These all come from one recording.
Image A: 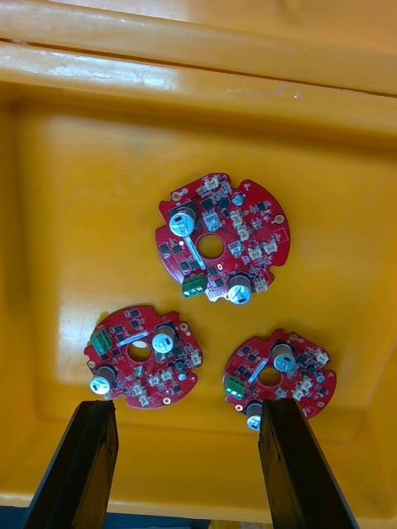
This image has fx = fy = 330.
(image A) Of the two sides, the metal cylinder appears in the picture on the left.
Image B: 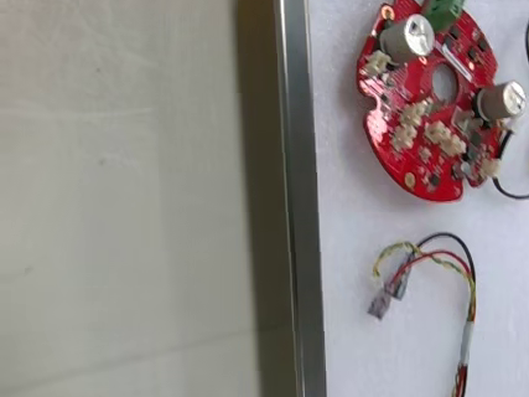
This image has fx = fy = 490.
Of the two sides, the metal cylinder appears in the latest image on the right.
